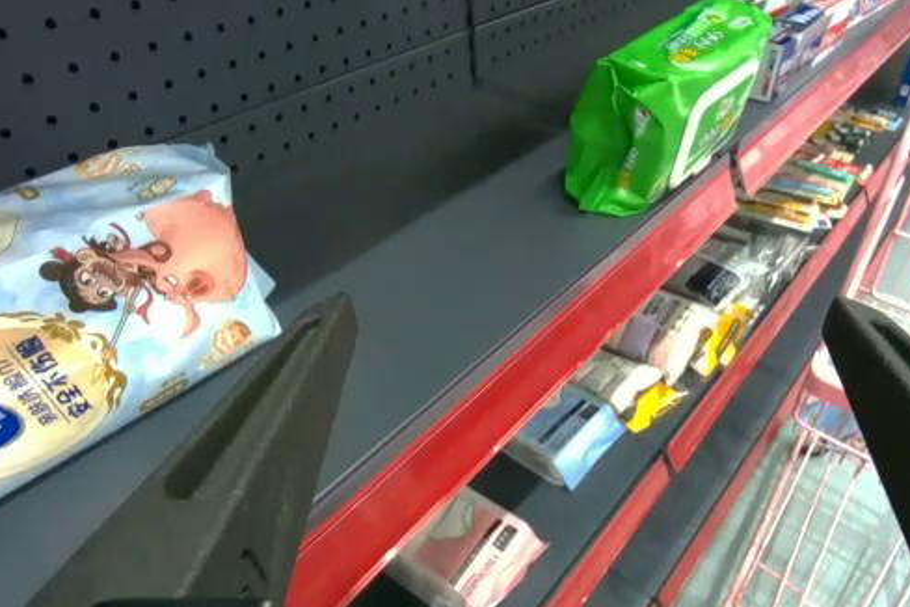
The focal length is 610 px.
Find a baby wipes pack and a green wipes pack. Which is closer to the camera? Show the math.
Baby wipes pack: at (108, 295), depth ≈ 28.2 cm
Green wipes pack: at (667, 90), depth ≈ 39.7 cm
Comparison: 28.2 < 39.7
Closer: baby wipes pack
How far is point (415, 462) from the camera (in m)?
0.311
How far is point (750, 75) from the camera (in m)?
0.481
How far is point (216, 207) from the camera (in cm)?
30.0
